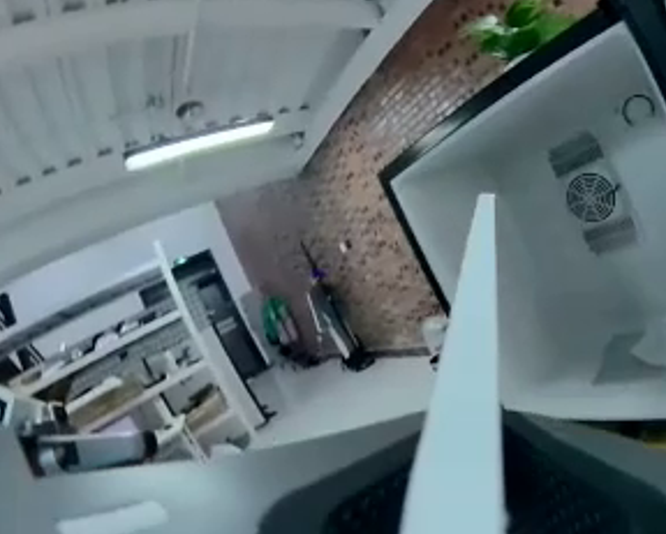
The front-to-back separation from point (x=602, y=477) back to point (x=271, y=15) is 219.8cm.
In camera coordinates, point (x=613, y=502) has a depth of 4.2cm.
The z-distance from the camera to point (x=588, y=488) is 4.8cm.
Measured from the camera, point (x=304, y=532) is 5.6cm away.
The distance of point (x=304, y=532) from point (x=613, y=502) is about 5.4cm.
